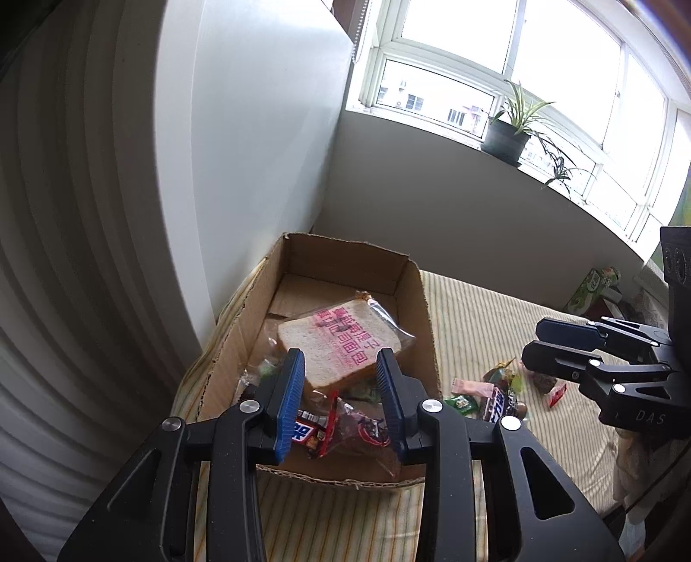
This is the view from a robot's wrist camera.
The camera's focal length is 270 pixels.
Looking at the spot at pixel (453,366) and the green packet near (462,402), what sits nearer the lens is the green packet near (462,402).
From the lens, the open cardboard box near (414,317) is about 10.8 inches away.
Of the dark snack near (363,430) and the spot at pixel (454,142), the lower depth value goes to the dark snack near (363,430).
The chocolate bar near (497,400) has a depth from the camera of 9.1 inches.
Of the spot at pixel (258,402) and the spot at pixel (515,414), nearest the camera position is the spot at pixel (258,402).
